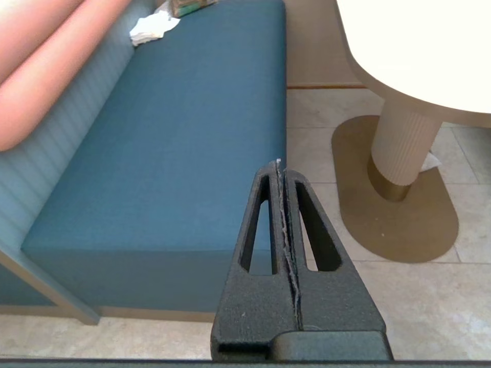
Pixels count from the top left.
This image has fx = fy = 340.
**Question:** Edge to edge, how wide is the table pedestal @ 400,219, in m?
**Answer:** 0.385 meters

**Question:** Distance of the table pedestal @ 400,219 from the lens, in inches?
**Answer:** 43.4 inches

